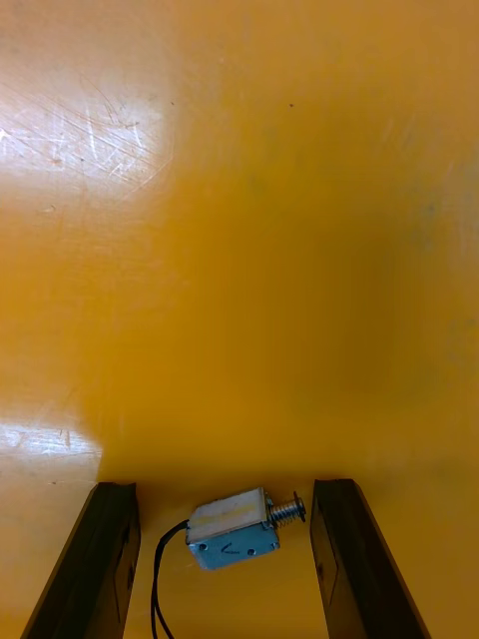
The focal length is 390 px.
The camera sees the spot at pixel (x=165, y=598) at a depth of 11 cm.
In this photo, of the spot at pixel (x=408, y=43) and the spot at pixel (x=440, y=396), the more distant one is the spot at pixel (x=440, y=396).
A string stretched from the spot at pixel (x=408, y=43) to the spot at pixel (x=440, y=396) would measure 7 cm.
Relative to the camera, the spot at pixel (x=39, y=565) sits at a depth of 11 cm.
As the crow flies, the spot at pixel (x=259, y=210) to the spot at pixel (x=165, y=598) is 11 cm.
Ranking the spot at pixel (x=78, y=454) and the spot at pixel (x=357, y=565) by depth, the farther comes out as the spot at pixel (x=78, y=454).
